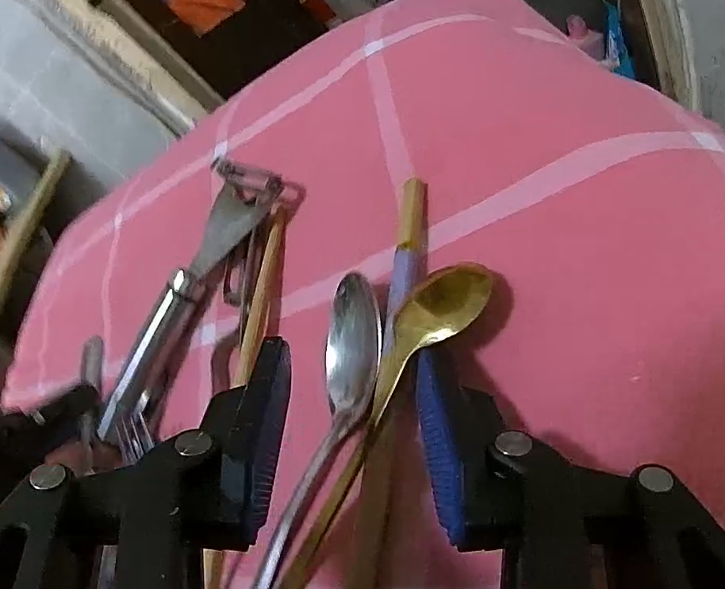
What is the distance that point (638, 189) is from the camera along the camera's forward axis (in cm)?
10.6

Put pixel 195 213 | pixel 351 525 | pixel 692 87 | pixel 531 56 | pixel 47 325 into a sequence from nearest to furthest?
pixel 351 525 < pixel 531 56 < pixel 195 213 < pixel 47 325 < pixel 692 87

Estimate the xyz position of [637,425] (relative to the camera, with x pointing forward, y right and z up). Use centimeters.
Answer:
(8.4, 5.4, -2.8)

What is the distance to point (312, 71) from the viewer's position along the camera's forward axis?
0.218 m

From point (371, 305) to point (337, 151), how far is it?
0.080 meters

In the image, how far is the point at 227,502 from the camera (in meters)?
0.073

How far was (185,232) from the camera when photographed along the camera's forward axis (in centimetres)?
23.3

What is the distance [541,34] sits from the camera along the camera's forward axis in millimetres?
157

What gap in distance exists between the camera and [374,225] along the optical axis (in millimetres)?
160

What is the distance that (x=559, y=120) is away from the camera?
13.0 cm

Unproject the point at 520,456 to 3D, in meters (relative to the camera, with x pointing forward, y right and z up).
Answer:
(0.077, 0.027, -0.028)

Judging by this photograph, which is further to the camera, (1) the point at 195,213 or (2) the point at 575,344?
(1) the point at 195,213

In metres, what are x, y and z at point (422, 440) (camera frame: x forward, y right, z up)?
(0.113, 0.014, -0.035)

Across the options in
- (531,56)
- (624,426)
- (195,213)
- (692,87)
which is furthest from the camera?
(692,87)

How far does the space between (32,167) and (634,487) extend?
2.843 ft

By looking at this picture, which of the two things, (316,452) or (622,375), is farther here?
(316,452)

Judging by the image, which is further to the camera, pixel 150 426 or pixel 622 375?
pixel 150 426

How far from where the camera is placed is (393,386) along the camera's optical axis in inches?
4.64

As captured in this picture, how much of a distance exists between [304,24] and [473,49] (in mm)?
1353

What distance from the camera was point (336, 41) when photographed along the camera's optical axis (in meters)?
0.219

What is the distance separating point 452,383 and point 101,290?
0.249 m

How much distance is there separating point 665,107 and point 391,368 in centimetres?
10.4

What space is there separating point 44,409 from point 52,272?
0.687 ft
